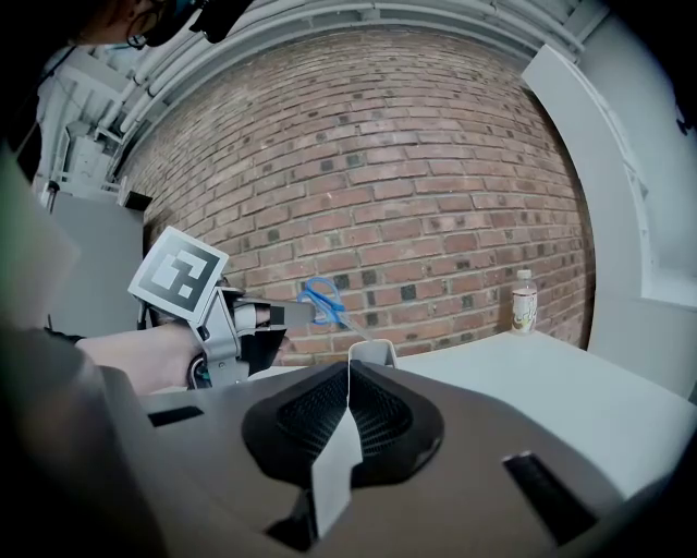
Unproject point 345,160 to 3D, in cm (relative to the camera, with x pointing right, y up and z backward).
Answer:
(-1.2, 35.2, -42.5)

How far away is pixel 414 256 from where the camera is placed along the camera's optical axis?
1.402 feet

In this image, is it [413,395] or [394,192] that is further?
[394,192]

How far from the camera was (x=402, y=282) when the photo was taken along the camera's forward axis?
43.6 cm

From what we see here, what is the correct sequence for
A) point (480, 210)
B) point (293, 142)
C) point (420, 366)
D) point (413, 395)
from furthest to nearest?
1. point (293, 142)
2. point (480, 210)
3. point (420, 366)
4. point (413, 395)

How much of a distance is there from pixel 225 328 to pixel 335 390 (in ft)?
0.310

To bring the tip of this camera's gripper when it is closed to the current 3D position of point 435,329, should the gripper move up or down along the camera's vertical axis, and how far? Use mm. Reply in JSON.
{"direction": "down", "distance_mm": 91}

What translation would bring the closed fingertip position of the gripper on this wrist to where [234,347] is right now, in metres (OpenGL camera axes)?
(-0.085, -0.001, -0.005)

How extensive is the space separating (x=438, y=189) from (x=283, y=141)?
1.709ft

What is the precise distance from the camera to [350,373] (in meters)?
0.100

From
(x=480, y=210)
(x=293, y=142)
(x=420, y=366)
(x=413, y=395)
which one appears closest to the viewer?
(x=413, y=395)

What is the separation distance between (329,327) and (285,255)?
0.804 feet

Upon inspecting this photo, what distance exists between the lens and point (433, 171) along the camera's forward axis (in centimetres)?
40.3

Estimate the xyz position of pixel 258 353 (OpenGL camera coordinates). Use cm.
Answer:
(-11.1, -9.0, -17.6)

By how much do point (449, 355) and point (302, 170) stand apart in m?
0.671

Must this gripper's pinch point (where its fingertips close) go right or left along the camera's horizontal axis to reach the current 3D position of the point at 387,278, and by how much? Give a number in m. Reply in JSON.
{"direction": "right", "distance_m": 0.108}

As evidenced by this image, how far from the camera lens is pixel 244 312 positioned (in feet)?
0.456

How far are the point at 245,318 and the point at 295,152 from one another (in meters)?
0.541

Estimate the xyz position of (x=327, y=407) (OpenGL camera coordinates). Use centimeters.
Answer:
(-1.3, -7.3, -8.0)

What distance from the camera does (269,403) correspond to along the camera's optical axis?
0.175 ft

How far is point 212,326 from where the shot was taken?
101mm

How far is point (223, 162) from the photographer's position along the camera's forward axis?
463 millimetres

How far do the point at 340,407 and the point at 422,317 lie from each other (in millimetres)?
401

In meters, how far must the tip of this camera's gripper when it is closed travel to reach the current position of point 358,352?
0.270

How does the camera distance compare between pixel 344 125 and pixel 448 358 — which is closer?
pixel 448 358

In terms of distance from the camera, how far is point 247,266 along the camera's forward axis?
0.476m

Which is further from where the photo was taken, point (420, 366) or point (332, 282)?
point (332, 282)
